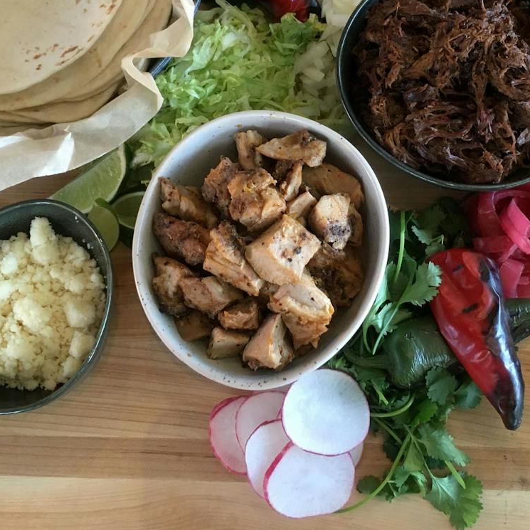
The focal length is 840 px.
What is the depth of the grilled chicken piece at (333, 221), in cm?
49.1
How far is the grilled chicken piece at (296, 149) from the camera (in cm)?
50.2
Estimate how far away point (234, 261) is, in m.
0.480
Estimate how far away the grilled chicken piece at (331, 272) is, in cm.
50.3
